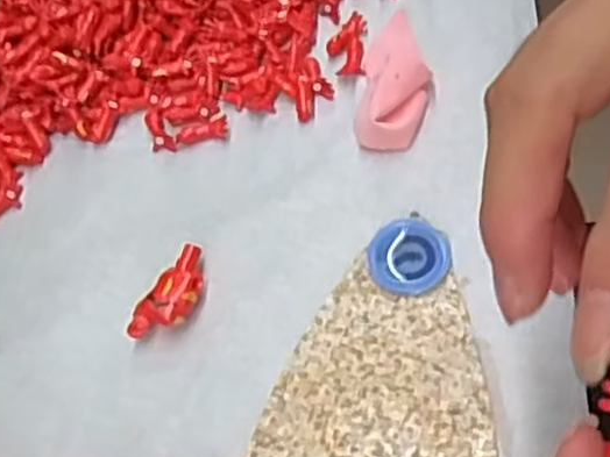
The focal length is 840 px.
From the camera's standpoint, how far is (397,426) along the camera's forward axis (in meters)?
0.280

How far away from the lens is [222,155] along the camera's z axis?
13.97 inches

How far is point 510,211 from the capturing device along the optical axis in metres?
0.156

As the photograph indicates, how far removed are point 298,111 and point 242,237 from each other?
0.203 feet

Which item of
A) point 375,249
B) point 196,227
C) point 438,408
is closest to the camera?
point 438,408

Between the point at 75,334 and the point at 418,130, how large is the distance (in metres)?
0.153

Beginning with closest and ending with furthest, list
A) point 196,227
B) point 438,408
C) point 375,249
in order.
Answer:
point 438,408
point 375,249
point 196,227

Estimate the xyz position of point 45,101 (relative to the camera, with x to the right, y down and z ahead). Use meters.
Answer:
(-0.110, -0.055, 0.376)

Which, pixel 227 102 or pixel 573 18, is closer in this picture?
pixel 573 18

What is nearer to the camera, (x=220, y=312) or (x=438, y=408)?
(x=438, y=408)

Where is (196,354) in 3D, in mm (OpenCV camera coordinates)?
(-39, 46, 316)

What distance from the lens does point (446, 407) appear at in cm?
27.9

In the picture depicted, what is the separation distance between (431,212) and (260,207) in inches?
2.69

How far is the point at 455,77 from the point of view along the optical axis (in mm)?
345

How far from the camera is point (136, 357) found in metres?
0.320

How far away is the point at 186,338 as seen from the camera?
32.0 centimetres

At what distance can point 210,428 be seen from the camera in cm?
30.1

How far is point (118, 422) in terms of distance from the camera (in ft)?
1.015

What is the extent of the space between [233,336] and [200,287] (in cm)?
2.2

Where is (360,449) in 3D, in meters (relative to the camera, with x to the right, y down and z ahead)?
(0.019, 0.073, 0.279)

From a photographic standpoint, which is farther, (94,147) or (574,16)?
(94,147)

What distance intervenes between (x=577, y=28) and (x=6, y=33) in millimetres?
303

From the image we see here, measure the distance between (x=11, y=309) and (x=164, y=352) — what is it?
0.065m
